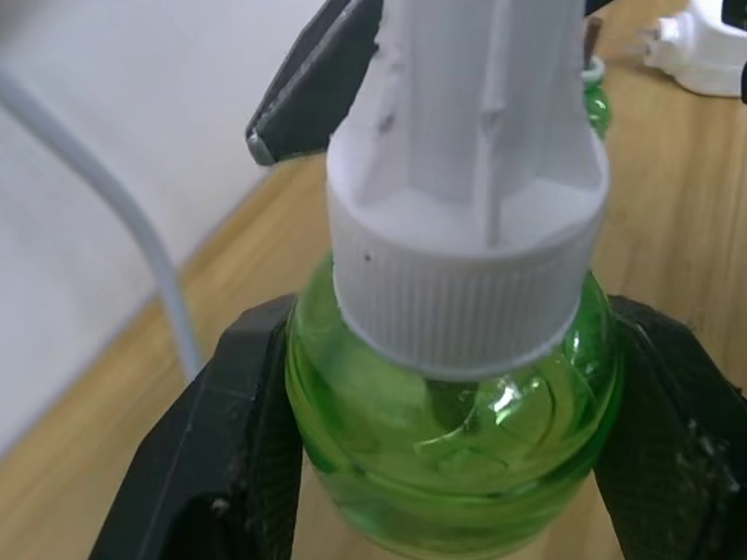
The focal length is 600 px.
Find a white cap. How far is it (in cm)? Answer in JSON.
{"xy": [472, 244], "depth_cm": 5.4}
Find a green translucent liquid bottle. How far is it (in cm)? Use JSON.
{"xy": [405, 467], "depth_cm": 6.6}
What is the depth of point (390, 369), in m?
0.065
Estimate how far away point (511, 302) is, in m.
0.057
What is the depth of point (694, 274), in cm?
25.1
